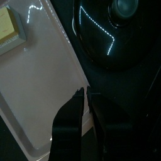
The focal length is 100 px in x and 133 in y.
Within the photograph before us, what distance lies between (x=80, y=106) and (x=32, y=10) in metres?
0.134

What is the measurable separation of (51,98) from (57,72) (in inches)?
1.31

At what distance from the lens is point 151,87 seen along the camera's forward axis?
15.7 cm

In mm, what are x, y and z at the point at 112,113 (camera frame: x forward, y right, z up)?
(78, 25, -20)

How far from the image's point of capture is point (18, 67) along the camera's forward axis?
6.27 inches

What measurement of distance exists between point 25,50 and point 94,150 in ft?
0.557

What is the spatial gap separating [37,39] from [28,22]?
2.4 centimetres

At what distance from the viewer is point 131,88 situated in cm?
15.9

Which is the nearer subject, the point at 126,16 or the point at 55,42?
the point at 126,16

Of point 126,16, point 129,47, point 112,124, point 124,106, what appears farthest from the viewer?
point 124,106

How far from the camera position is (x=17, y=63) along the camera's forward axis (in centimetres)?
15.9

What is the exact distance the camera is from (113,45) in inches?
5.09

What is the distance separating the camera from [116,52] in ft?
0.427

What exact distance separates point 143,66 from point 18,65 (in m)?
0.201

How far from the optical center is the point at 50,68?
15.8cm

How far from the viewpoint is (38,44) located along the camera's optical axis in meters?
0.155

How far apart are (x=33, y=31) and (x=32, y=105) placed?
0.089 metres

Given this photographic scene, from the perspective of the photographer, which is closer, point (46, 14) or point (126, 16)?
point (126, 16)

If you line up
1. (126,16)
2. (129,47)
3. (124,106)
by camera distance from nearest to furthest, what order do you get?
(126,16) → (129,47) → (124,106)

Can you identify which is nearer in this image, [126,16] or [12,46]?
[126,16]

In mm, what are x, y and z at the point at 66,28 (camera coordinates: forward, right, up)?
(151, -23, 59)

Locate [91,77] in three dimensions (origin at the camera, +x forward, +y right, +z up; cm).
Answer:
(15.8, 1.7, 0.3)

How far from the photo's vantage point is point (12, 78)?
6.35 inches
